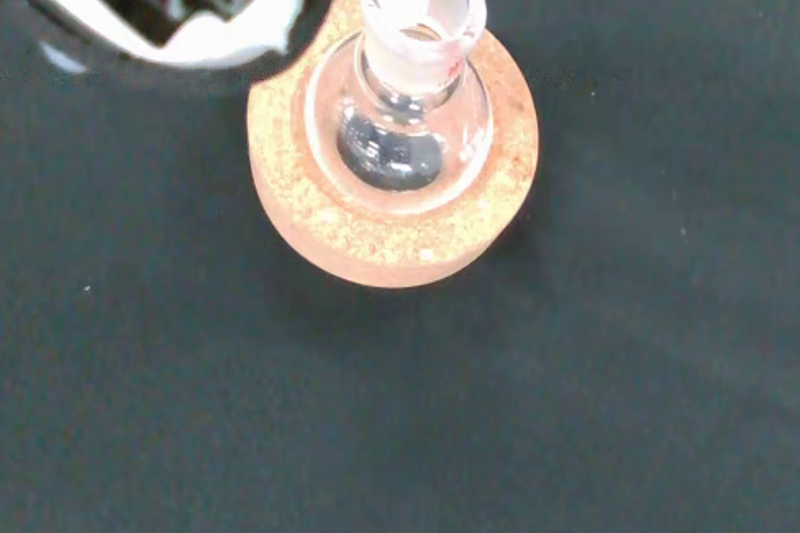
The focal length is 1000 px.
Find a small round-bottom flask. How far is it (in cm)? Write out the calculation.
Position in the image: (397, 105)
Opposite edges: (307, 91), (481, 81)
Size in pixels = sqrt((481 - 307)**2 + (91 - 81)**2) = 174 px
True size ~ 4.5 cm
Distance from the camera = focal length * true size / size in pixels = 1000 * 4.5 / 174 = 25.9 cm
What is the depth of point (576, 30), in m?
0.324
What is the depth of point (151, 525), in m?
0.266
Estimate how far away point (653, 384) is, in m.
0.310
